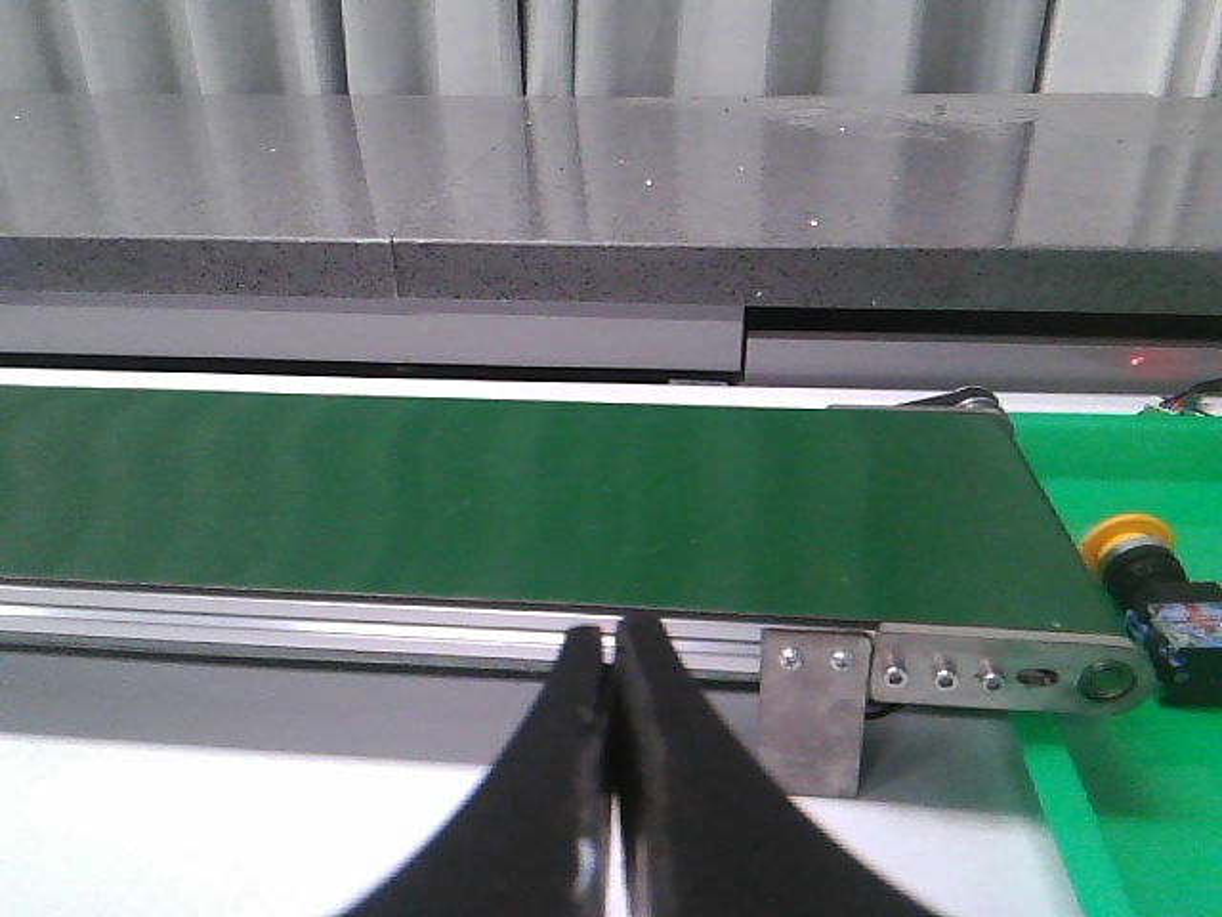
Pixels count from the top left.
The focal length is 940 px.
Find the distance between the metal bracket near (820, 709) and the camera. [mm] About 302 millimetres
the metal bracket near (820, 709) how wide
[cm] About 3.3 centimetres
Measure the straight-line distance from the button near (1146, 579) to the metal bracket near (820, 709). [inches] About 6.3 inches
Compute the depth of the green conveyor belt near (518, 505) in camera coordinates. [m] About 0.354 metres
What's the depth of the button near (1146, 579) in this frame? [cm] About 36.9 centimetres
